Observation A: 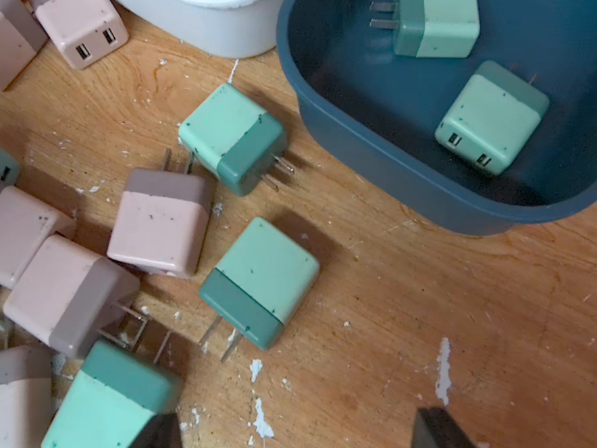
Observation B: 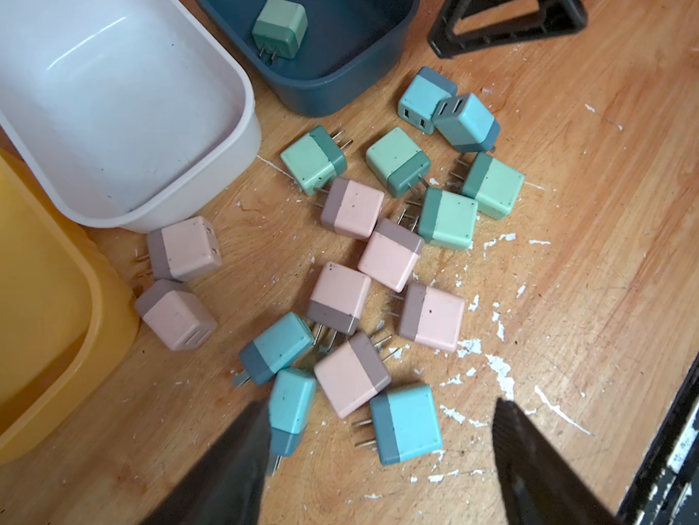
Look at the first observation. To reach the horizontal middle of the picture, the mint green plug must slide left.
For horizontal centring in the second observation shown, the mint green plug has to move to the left.
